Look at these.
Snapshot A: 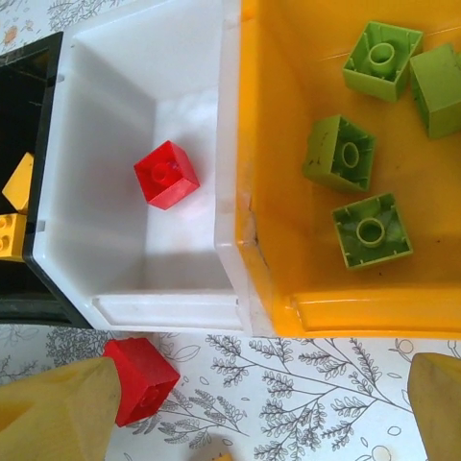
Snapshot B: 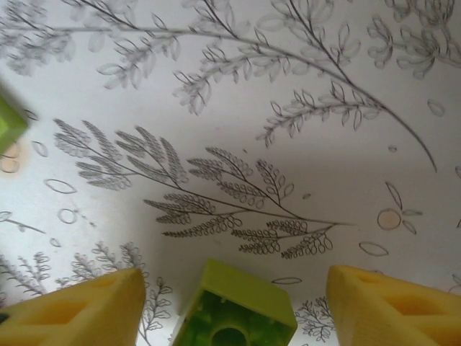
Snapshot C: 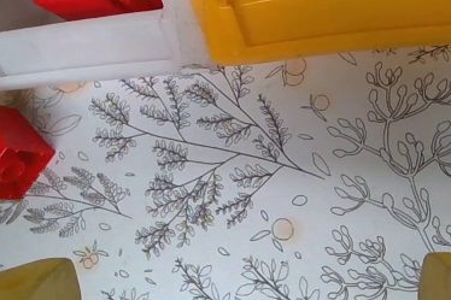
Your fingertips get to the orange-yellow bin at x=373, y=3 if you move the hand 4.3 centimeters right, 3.4 centimeters up and 8.6 centimeters forward.
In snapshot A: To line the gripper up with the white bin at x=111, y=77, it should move 9.7 centimeters left and 5.9 centimeters up.
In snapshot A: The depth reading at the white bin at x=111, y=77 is 24.5 centimeters.
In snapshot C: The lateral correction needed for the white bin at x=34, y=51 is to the left.
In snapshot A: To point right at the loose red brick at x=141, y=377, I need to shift 6.8 centimeters left and 9.5 centimeters down.
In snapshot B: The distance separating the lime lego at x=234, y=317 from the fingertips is 1.1 centimeters.
